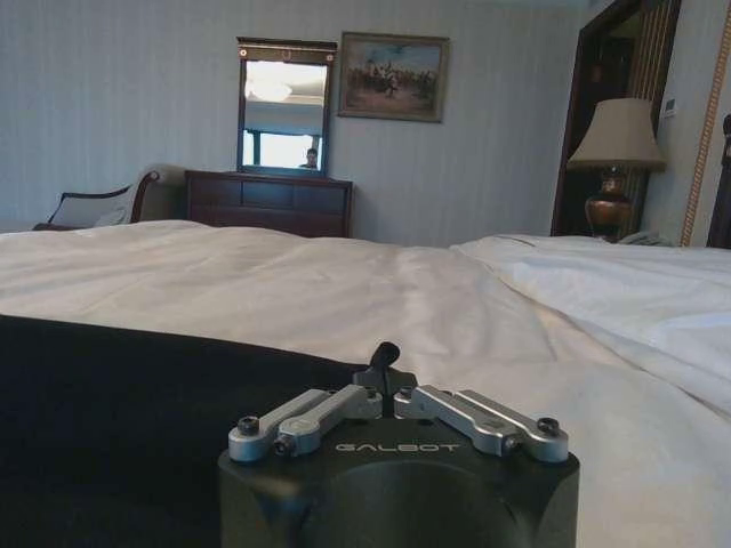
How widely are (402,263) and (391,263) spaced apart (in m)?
0.029

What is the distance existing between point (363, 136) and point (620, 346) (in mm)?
3185

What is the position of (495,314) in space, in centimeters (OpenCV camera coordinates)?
(19.1, 5.1, 63.5)

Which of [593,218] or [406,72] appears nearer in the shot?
[593,218]

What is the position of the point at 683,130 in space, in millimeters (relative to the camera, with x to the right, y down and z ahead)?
(1483, -679, 2032)

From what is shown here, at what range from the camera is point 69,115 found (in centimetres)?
351.2

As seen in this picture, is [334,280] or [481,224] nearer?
[334,280]

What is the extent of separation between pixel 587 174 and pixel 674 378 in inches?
127.17

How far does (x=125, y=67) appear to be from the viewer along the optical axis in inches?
135.26

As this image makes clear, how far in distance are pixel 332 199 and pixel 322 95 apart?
925mm

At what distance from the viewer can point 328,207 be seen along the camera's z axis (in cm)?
308.2

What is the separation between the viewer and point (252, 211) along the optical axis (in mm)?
3106

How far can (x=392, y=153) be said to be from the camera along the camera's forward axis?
347.6cm

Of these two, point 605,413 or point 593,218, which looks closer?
point 605,413

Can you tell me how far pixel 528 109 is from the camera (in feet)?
11.115

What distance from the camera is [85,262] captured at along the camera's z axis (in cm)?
75.4

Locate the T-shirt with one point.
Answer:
(113,421)

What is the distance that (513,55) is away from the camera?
3330 mm
